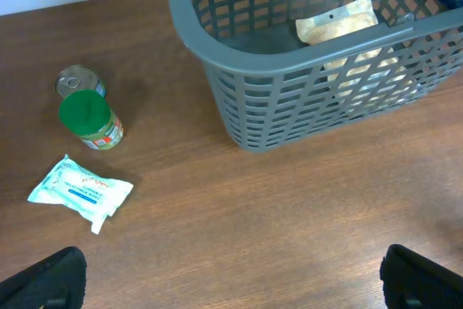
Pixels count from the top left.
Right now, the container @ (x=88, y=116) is 40.2 centimetres from the gripper tips.
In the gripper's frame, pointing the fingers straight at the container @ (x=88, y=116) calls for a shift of 22.6 centimetres left and 5.4 centimetres down.
